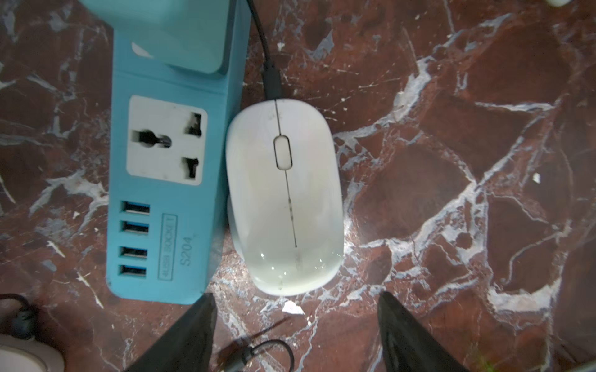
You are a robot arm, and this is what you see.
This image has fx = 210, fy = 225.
What would it take, sideways and vertically, for the arm to point at the blue power strip at (166, 219), in inches?

left by 2.5 in; up by 1.1 in

What lateral and vertical jog brings the TCP onto the line toward the white wireless mouse at (286, 213), in inches?

left by 0.2 in; up by 1.2 in

Can you tell how far the white wireless mouse at (286, 213) is from the camera, in inches?

4.1 in

At what distance from the camera does the blue power strip at (166, 219) appear, in inches?

4.1 in

